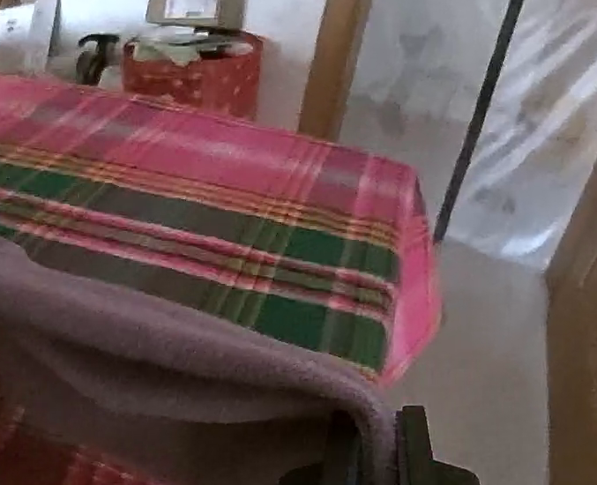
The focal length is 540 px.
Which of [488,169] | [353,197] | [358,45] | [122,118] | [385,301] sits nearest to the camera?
[385,301]

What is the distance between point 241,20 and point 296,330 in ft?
3.815

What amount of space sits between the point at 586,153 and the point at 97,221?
61.05 inches

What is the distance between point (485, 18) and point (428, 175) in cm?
52.8

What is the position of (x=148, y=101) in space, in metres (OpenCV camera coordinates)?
(-0.146, -0.134, 0.499)

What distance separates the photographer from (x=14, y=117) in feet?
1.445

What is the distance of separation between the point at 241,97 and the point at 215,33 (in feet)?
0.570

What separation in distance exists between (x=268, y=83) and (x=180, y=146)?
97.6cm

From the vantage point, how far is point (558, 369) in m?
1.214

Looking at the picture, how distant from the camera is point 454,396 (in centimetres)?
119.7

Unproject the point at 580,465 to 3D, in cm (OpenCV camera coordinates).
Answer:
(52.5, 42.2, 86.9)

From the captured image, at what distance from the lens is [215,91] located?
3.783 feet

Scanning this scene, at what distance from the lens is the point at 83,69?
1.355 m

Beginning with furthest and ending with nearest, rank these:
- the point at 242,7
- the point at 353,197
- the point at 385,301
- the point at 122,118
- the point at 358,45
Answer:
the point at 358,45
the point at 242,7
the point at 122,118
the point at 353,197
the point at 385,301

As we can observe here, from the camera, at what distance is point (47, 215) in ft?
1.066

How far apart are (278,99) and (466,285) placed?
2.535ft

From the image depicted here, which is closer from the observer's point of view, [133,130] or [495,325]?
[133,130]

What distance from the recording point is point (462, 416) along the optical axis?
1.143 metres

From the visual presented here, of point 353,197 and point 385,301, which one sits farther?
point 353,197

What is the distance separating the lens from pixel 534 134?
4.954ft

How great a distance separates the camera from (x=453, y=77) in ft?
4.921

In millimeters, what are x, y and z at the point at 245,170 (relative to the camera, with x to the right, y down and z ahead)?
(-41, -54, 412)

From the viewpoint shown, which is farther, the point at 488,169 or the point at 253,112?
the point at 488,169
